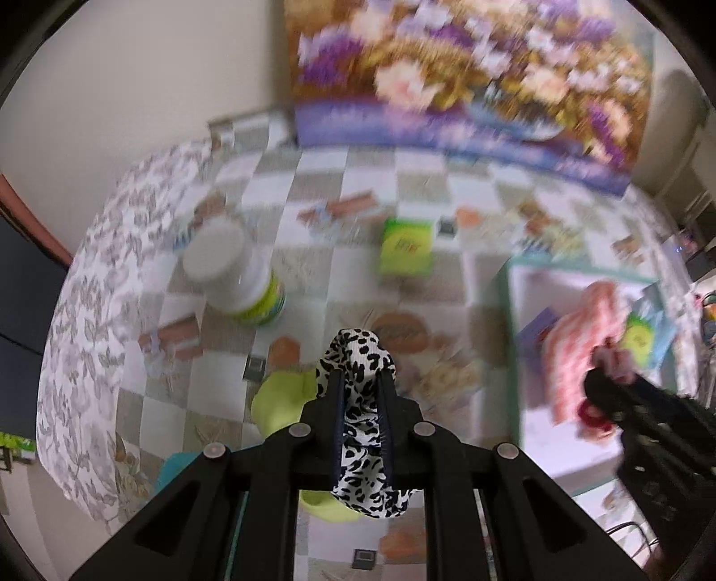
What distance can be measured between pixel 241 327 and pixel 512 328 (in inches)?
10.10

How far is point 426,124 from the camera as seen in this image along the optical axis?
0.313m

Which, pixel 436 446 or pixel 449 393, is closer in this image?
pixel 436 446

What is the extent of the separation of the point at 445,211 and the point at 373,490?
0.290 metres

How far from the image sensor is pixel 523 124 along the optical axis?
0.279 meters

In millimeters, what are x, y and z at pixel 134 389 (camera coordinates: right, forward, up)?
(-260, 233, -97)

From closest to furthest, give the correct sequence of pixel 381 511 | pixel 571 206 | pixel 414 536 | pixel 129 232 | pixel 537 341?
pixel 381 511 < pixel 414 536 < pixel 537 341 < pixel 571 206 < pixel 129 232

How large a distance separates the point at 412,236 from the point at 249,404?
22.1 centimetres

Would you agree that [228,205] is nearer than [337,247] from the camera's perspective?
No

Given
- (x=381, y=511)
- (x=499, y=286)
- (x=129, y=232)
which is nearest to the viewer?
(x=381, y=511)

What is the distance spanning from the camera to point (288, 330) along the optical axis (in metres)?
0.254

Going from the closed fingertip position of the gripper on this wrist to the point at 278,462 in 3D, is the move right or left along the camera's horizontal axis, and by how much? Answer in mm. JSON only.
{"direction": "left", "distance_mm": 21}

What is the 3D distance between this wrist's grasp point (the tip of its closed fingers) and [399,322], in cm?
12.9

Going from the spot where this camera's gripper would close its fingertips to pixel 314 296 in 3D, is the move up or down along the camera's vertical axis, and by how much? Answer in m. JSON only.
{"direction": "up", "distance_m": 0.045}

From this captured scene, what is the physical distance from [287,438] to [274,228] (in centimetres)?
27.5

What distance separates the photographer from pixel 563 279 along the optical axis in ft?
0.823

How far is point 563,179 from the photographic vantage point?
0.322m

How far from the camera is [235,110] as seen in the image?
0.382 meters

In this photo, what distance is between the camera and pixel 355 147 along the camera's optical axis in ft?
1.161

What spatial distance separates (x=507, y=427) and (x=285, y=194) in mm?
362

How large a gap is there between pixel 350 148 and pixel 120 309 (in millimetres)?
403

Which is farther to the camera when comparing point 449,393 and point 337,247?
point 337,247

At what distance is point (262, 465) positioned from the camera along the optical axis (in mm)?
62

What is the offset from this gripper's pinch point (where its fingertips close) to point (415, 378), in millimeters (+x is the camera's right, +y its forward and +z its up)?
(51, 100, -28)

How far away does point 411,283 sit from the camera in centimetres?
26.4

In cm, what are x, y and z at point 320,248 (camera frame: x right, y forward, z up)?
(-3.8, 28.7, 6.2)

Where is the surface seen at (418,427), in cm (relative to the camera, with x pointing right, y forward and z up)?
(1.9, 7.9, -3.8)
